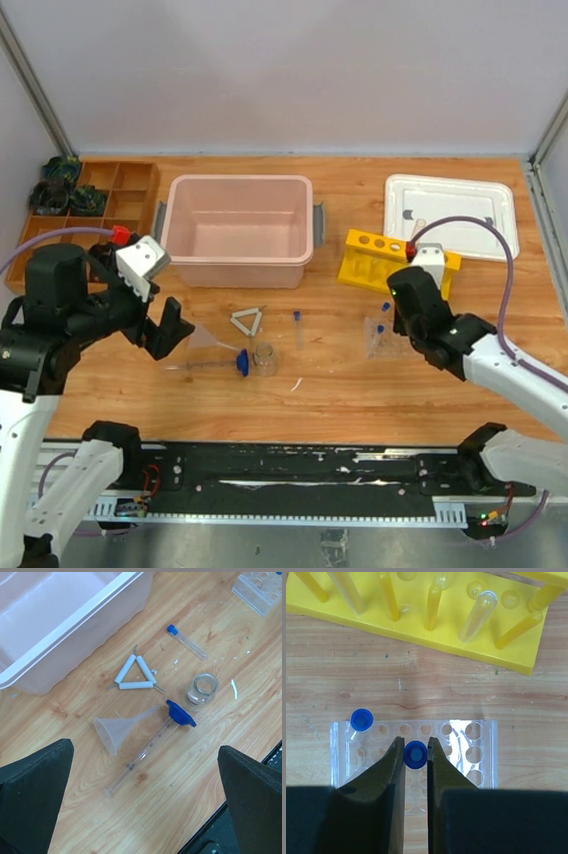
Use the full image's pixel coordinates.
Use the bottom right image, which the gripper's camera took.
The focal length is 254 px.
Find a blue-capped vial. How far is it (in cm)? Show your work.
Position in the image: (416, 756)
Opposite edges: (415, 740), (415, 769)
Size in the image = 769 - 740 = 29 px
Actual size ≈ 1.4 cm
Distance from the camera = focal length * actual size / size in the image = 254 * 1.4 / 29 = 12.3 cm
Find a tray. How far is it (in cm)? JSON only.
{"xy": [476, 749], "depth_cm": 23.5}
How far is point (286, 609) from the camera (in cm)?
22.8
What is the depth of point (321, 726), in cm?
23.1
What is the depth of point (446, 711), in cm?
23.5
